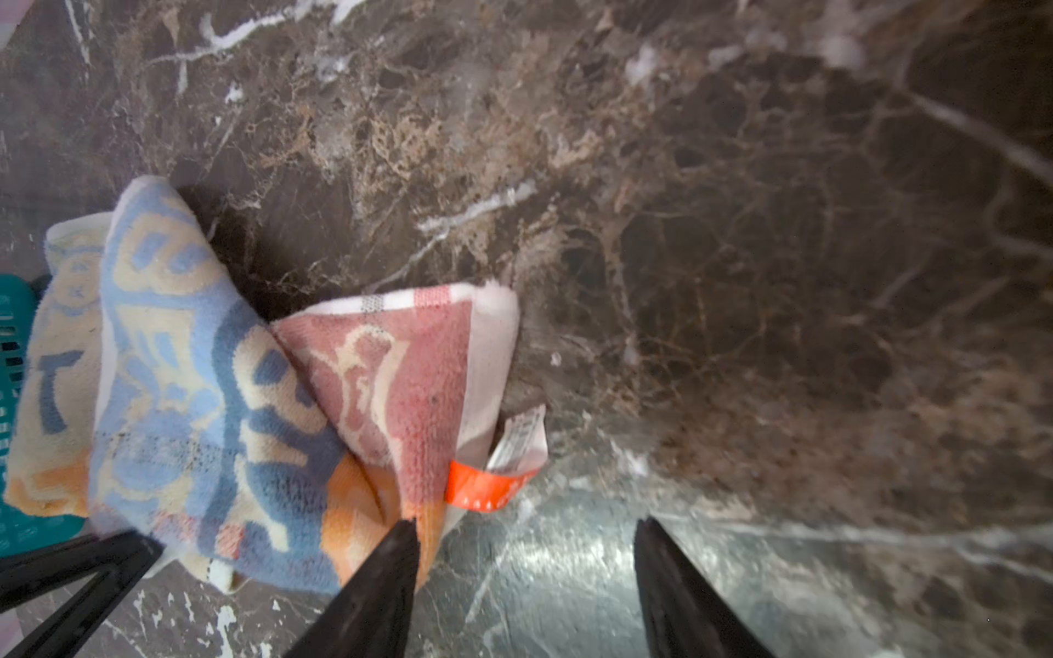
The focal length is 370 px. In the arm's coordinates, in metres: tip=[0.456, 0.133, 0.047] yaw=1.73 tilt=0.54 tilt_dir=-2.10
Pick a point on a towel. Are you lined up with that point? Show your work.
Towel: at (268, 481)
Spot straight below the gripper: (563, 476)
Error right in the image: about -0.097 m
Error up in the image: about -0.004 m
Image right, in the arm's axes = (cos(yaw), sin(yaw)) = (cos(1.73), sin(1.73)) = (-0.159, 0.987)
Image up, in the arm's axes = (-sin(yaw), cos(yaw)) = (-0.987, -0.159)
Move = error right * image right + error up * image up = -0.097 * (-0.159, 0.987) + (-0.004) * (-0.987, -0.159) = (0.019, -0.095) m
Target = tip + move = (0.456, 0.133) + (0.019, -0.095) = (0.475, 0.038) m
Distance to move = sqrt(0.019^2 + (-0.095)^2) = 0.097 m
Lined up (within 0.02 m)? 0.097 >= 0.02, so no
